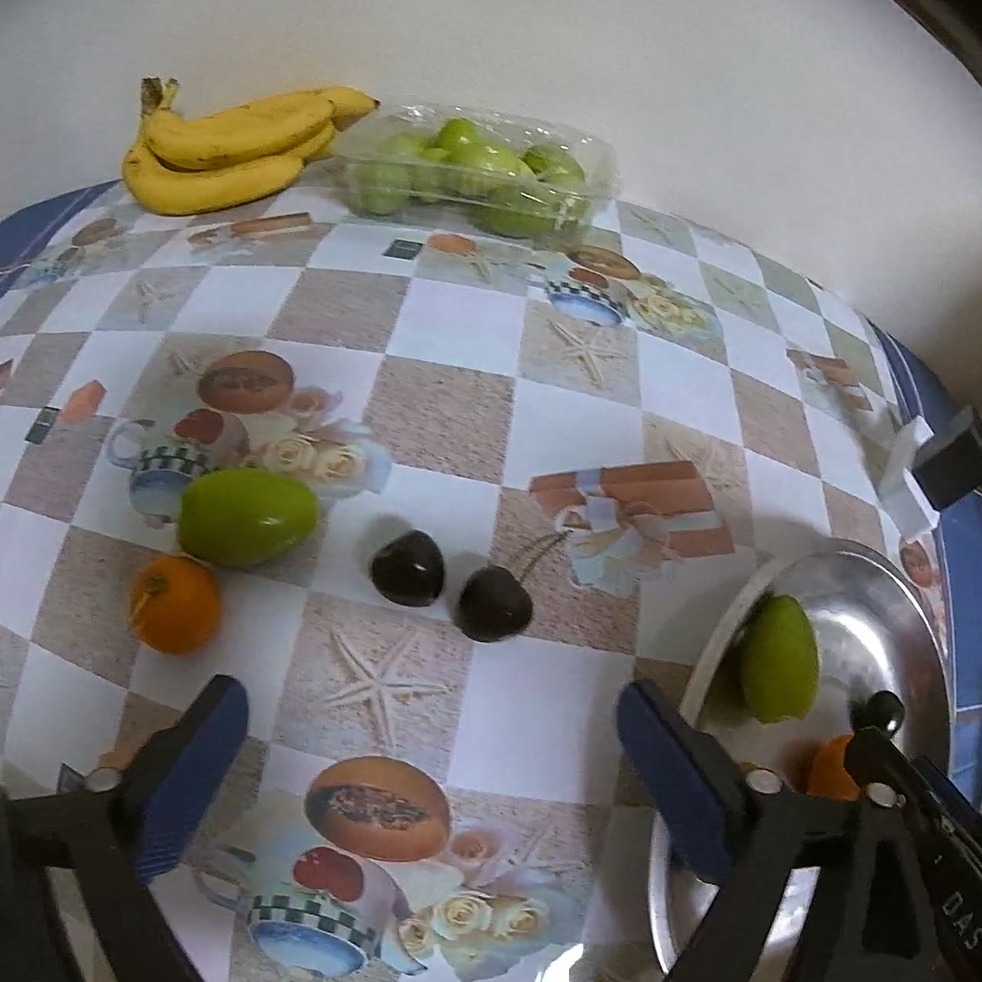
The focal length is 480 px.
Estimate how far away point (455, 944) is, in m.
0.132
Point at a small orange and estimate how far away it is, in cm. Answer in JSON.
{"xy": [176, 598], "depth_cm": 14.7}
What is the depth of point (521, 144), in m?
0.271
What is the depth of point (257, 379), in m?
0.216
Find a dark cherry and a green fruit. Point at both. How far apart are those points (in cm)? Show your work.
Dark cherry: at (409, 570), depth ≈ 16.5 cm
Green fruit: at (236, 517), depth ≈ 15.8 cm
Gap across the image ≈ 6.4 cm
Depth gap = 16.5 - 15.8 = 0.7 cm
Straight-line distance = √(gap across the image² + depth gap²) = √(6.4² + 0.7²) = 6.4 cm
